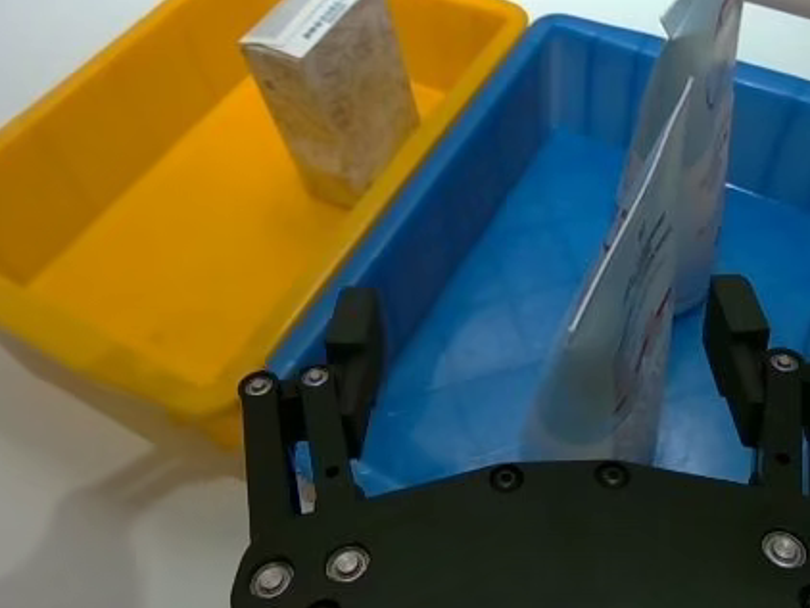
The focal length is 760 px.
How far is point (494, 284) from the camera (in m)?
0.355
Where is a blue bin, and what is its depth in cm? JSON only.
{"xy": [473, 284], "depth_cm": 35.5}
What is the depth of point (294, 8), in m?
0.303
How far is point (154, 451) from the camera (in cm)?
30.9
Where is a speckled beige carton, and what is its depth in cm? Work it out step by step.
Pixel: (334, 83)
Edge pixels: (270, 115), (402, 52)
Size in the image = √((402 − 270)² + (115 − 52)²) = 146 px
True size ≈ 6.4 cm
Distance from the camera = focal length × true size ÷ size in the image = 760 × 6.4 ÷ 146 = 33.3 cm
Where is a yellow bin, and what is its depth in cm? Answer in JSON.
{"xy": [89, 246], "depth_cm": 37.7}
